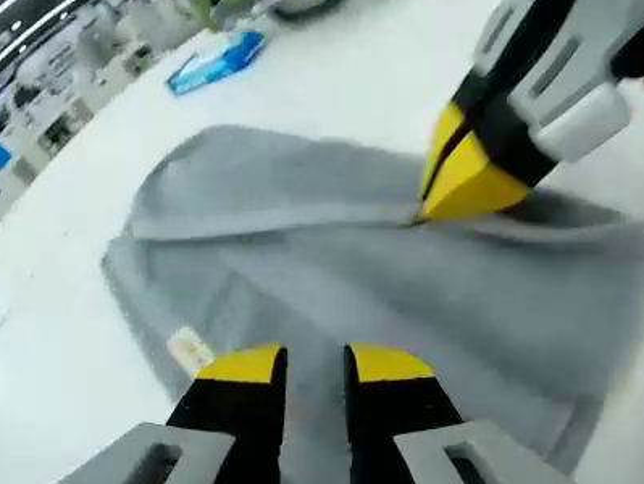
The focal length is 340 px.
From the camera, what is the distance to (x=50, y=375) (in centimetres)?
21.6

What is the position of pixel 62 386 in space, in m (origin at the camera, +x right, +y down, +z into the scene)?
(-0.209, 0.128, 0.203)

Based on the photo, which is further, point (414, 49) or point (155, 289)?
point (414, 49)

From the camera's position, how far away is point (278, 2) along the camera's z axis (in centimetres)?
44.6

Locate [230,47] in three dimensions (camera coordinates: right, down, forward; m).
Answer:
(-0.147, -0.310, 0.473)

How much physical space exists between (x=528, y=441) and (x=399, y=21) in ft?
1.55

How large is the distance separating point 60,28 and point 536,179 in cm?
650.8

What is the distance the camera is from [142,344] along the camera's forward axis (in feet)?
0.62

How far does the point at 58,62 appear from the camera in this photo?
3.85 m

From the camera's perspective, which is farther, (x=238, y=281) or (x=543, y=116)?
(x=238, y=281)

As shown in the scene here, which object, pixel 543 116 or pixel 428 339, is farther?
pixel 428 339

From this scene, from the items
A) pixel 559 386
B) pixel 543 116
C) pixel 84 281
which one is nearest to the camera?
pixel 543 116

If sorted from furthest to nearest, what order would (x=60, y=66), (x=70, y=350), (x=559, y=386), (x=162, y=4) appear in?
(x=60, y=66)
(x=162, y=4)
(x=70, y=350)
(x=559, y=386)

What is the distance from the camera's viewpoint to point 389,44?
1.122 ft

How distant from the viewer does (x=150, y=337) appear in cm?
18.7

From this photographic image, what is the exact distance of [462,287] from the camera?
0.426 ft

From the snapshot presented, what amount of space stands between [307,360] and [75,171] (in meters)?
0.65

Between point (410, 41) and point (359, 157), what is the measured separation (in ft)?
0.76

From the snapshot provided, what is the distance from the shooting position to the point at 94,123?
2.545ft

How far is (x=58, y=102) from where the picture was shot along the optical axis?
86.88 inches

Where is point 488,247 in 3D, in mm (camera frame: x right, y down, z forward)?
(73, 4, 138)

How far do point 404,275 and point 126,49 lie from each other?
3451 mm

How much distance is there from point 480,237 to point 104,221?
0.37 metres
